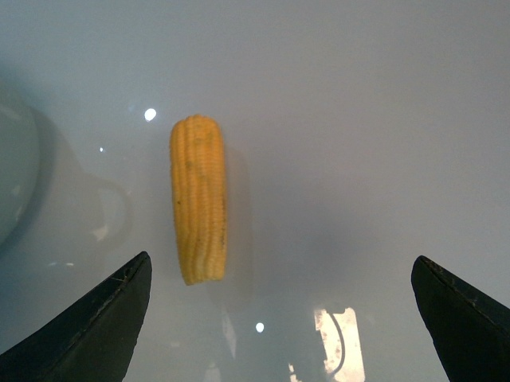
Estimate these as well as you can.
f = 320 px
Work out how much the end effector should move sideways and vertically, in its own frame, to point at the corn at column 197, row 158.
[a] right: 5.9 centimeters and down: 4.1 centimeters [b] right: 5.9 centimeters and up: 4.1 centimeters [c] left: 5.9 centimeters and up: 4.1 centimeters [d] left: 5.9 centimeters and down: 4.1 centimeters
[d]
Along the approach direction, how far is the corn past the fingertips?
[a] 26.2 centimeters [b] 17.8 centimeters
[b]
